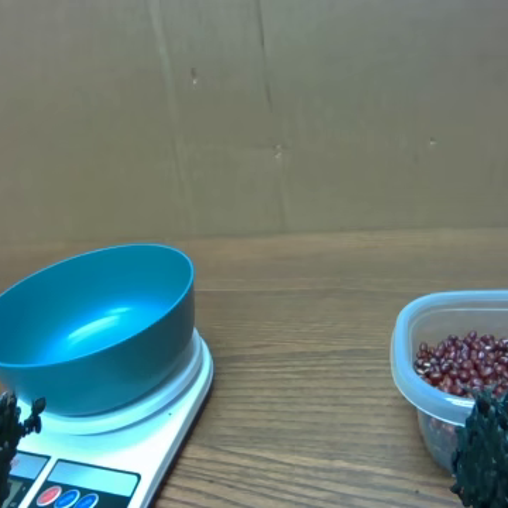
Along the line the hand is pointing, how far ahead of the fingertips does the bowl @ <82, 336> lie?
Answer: About 10.6 inches.
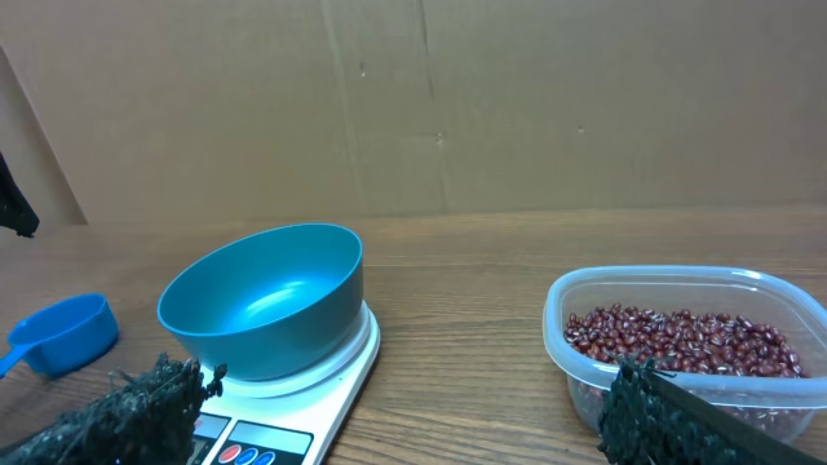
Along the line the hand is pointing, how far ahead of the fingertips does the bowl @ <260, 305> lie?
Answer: About 10.6 inches.
